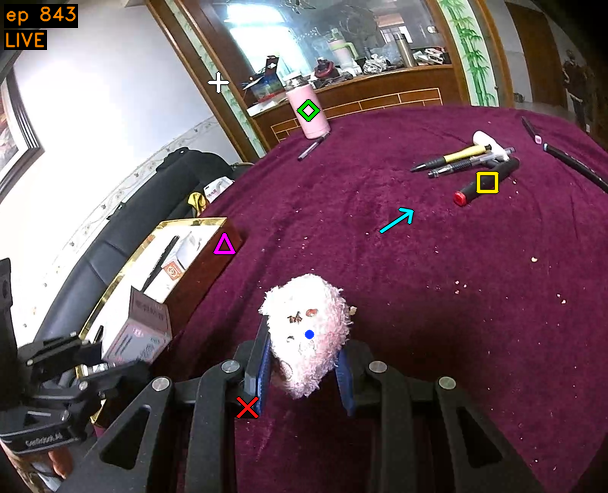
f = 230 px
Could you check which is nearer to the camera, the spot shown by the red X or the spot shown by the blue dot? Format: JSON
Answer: {"answer": "spot shown by the red X"}
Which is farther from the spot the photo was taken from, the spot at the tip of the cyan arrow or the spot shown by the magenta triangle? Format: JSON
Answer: {"answer": "spot shown by the magenta triangle"}
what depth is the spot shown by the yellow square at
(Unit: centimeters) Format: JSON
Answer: {"answer_cm": 18.3}
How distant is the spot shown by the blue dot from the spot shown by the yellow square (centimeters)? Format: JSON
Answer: {"answer_cm": 24.9}
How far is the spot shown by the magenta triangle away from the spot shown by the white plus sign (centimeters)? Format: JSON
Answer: {"answer_cm": 162.3}
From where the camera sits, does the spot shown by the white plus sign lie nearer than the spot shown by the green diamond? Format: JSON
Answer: {"answer": false}
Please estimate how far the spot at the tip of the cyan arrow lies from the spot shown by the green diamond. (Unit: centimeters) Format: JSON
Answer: {"answer_cm": 41.5}
